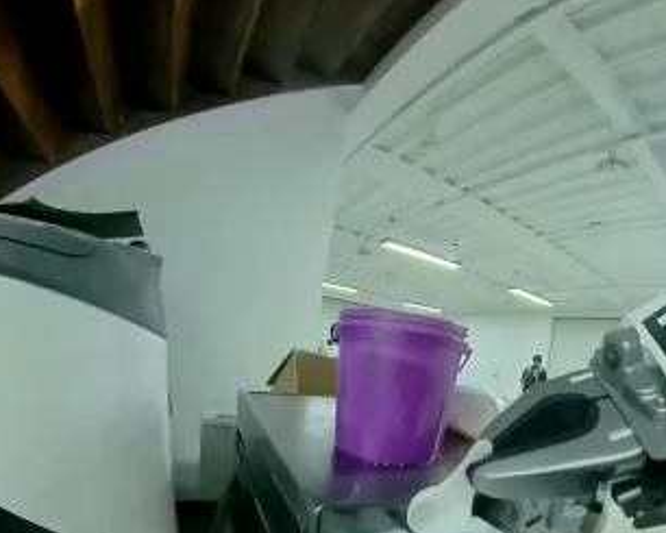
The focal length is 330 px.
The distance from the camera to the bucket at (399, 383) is 0.3 m.
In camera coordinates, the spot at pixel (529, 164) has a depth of 2.4 m.
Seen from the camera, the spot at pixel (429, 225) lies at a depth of 3.8 m.
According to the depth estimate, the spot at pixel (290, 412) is 0.5 m from the camera.
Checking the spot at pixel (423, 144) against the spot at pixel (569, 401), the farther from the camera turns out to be the spot at pixel (423, 144).
